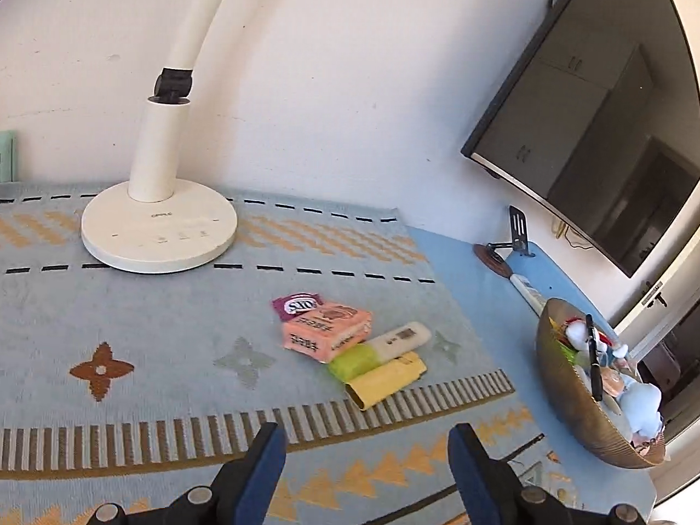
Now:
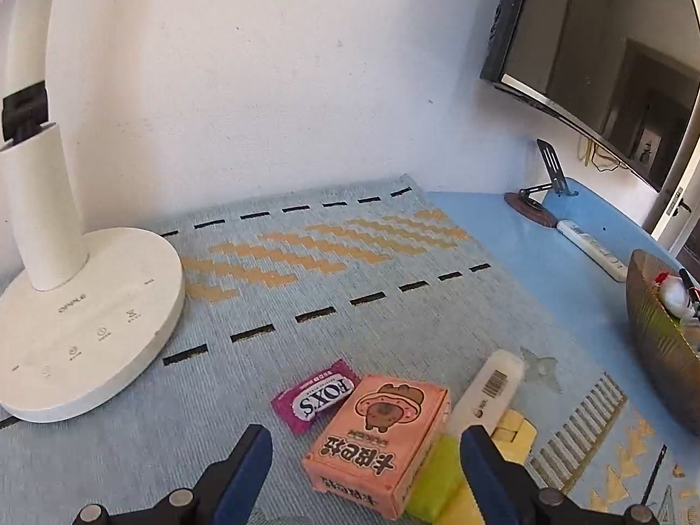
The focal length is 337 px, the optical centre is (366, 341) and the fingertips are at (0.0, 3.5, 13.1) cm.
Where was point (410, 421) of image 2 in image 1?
[346, 318]
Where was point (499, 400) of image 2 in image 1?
[405, 342]
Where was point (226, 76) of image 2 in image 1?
[294, 108]
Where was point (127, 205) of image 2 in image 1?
[204, 170]
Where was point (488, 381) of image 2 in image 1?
[401, 331]
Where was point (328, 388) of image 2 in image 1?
[307, 302]
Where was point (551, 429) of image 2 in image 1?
[441, 379]
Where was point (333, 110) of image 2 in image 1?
[356, 151]
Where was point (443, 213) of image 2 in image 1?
[413, 242]
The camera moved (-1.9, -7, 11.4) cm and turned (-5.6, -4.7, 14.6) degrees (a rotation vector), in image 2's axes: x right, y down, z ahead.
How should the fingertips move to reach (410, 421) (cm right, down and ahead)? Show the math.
In image 1: (346, 318)
Lens distortion: small
With the camera's turn undone = (346, 318) rotated by (5.6, 4.7, -14.6) degrees = (364, 287)
Parallax in y = 287 − 421 = -134 px
Pixels from centre = 287 − 341 = -54 px
Depth = (focal length × move down − pixels from centre × move ahead) / parallax = (337 × (-7) − (-54) × 11.4) / (-134) = (-2359 − (-615.6)) / (-134) = -1743.4 / (-134) = 13.0 cm
Right of the camera = (x − centre x) × depth / focal length = (410 − 366) × 13.0 / 337 = 1.7 cm
Down from the camera = (y − centre y) × depth / focal length = (421 − 341) × 13.0 / 337 = 3.1 cm
Offset = (right, down, depth) − fingertips = (1.7, 3.1, 13.0) − (0.0, 3.5, 13.1) = (1.7, -0.4, -0.1) cm
Would closing now pinch that exact spot? yes
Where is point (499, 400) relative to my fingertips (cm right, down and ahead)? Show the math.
In image 1: (405, 342)
Lens distortion: small
With the camera's turn undone = (405, 342) rotated by (5.6, 4.7, -14.6) degrees = (428, 295)
Parallax in y = 295 − 400 = -105 px
Pixels from centre = 295 − 341 = -46 px
Depth = (focal length × move down − pixels from centre × move ahead) / parallax = (337 × (-7) − (-46) × 11.4) / (-105) = (-2359 − (-524.4)) / (-105) = -1834.6 / (-105) = 17.5 cm
Right of the camera ≈ 7.4 cm
Down from the camera ≈ 3.3 cm
Offset = (right, down, depth) − fingertips = (7.4, 3.3, 17.5) − (0.0, 3.5, 13.1) = (7.4, -0.2, 4.4) cm
Would closing now pinch that exact spot? no
